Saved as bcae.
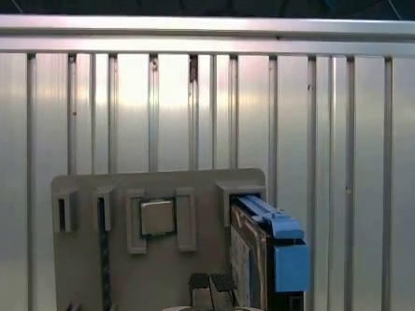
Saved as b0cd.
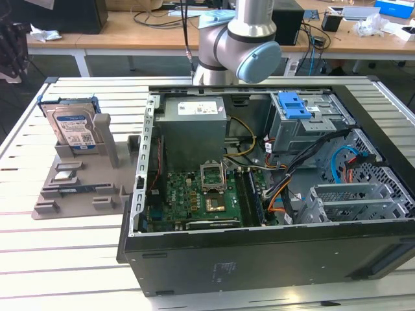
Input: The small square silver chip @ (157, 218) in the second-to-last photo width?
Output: 3.2 cm.
